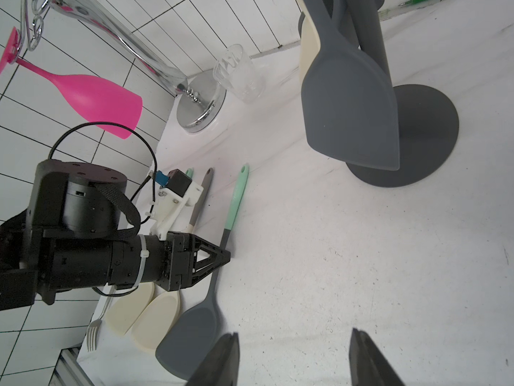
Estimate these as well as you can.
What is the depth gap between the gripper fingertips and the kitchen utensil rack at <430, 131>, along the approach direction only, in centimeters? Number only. 24.1
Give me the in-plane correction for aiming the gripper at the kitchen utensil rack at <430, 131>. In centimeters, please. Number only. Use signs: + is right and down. (+16.7, -3.6)
